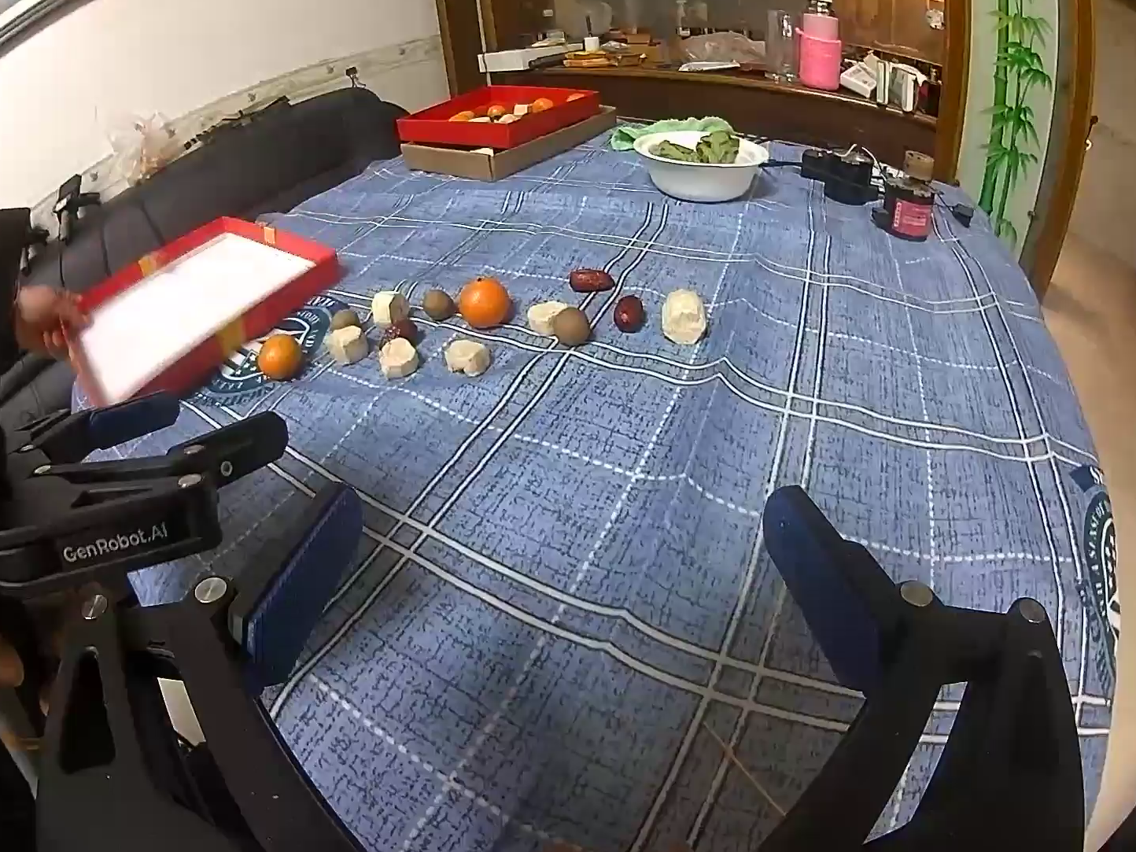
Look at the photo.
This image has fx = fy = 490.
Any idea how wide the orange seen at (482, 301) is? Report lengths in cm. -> About 3.6cm.
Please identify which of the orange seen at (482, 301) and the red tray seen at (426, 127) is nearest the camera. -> The orange.
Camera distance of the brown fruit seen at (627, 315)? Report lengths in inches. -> About 12.2in.
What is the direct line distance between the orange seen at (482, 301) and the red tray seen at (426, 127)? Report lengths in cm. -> About 47.2cm.
